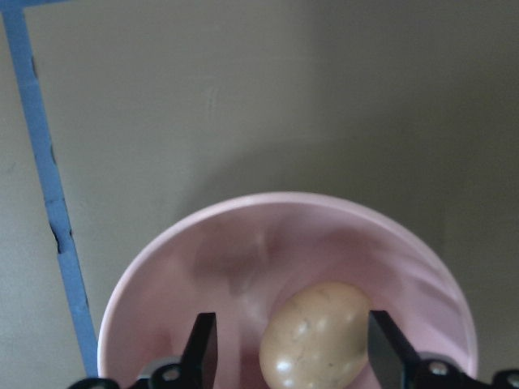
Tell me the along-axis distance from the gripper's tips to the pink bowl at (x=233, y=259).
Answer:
0.010 metres
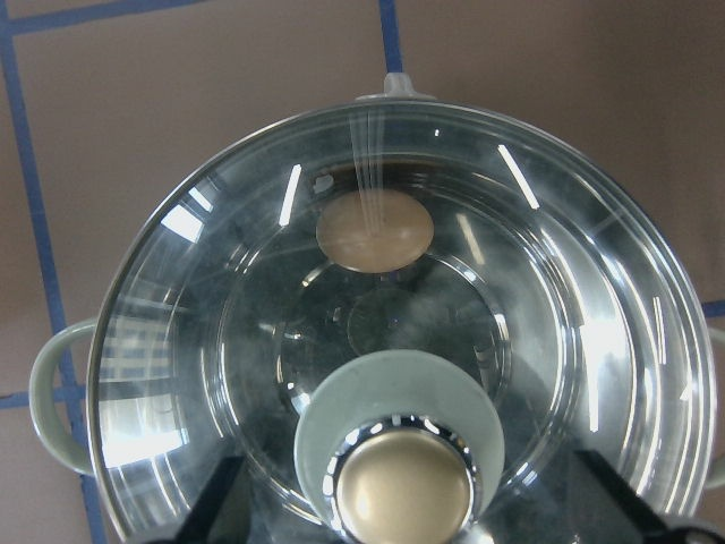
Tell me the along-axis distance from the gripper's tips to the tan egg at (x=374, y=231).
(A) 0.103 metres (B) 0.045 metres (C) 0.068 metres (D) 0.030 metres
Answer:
(A)
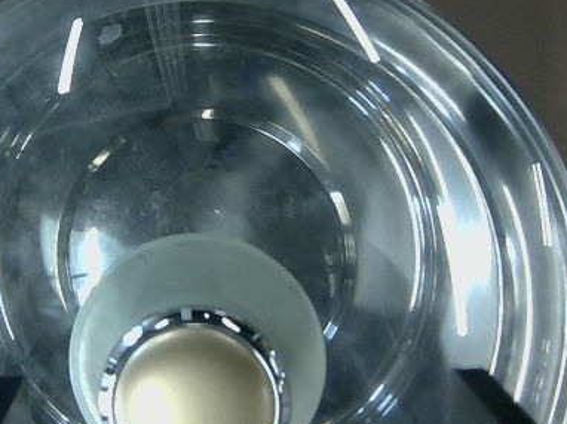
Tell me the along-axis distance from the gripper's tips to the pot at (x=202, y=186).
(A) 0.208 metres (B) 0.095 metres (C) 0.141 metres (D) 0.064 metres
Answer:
(C)
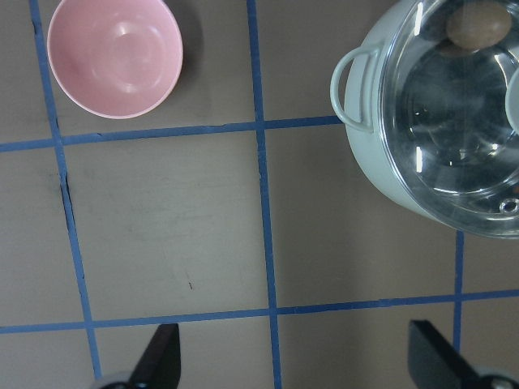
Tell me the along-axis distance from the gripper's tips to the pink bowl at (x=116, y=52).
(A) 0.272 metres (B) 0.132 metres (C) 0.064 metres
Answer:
(A)
